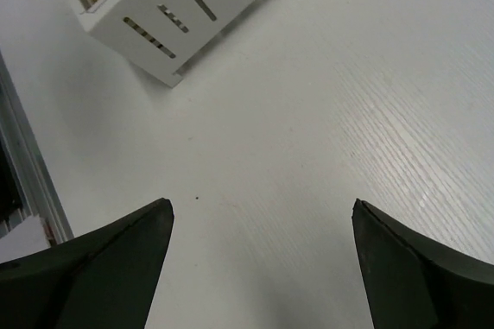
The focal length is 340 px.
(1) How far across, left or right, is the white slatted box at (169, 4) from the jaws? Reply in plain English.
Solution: 9.8 centimetres left, approximately.
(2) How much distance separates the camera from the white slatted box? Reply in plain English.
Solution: The camera is 32.2 centimetres from the white slatted box.
